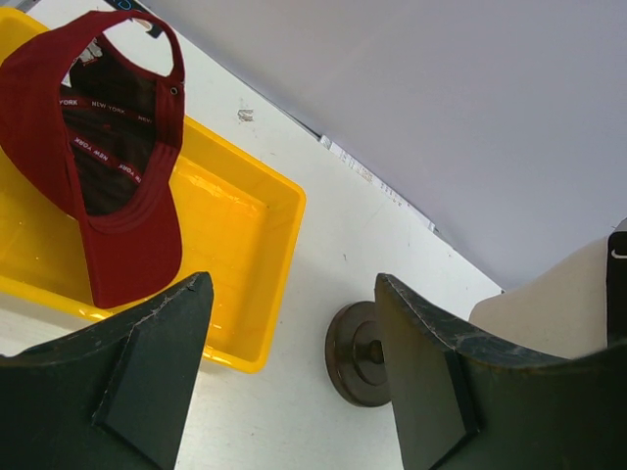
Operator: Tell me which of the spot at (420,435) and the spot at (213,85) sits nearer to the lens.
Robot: Of the spot at (420,435) and the spot at (213,85), the one in front from the camera's view is the spot at (420,435).
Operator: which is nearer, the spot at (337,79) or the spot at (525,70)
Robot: Looking at the spot at (337,79) and the spot at (525,70), what sits nearer the lens is the spot at (525,70).
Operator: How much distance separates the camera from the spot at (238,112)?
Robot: In camera coordinates, the spot at (238,112) has a depth of 22.6 inches.
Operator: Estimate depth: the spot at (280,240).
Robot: Measured from the camera, the spot at (280,240) is 19.6 inches away.
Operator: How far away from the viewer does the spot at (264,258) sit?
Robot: The distance from the camera to the spot at (264,258) comes out to 19.9 inches.
